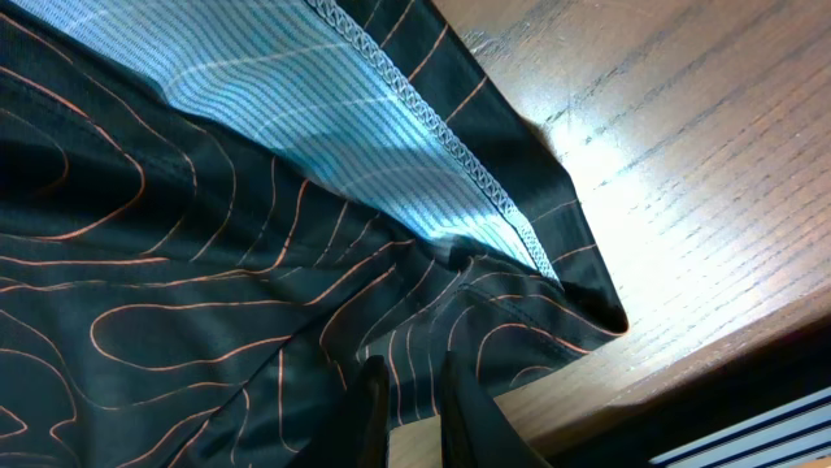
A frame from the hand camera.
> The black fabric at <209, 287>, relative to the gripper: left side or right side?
Left.
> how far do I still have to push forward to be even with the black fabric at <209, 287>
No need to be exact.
5 centimetres.
